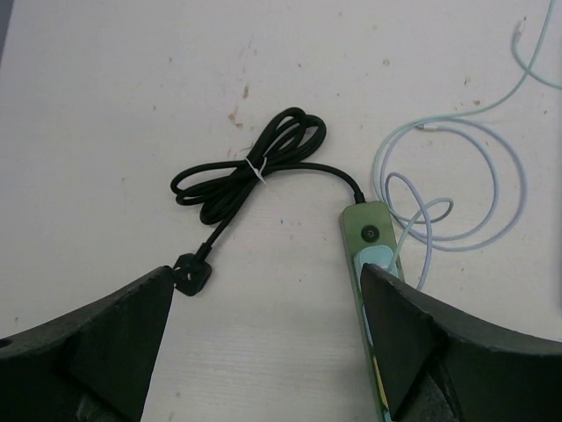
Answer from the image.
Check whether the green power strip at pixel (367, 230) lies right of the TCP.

Yes

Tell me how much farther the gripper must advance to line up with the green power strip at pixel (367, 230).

4.8 inches

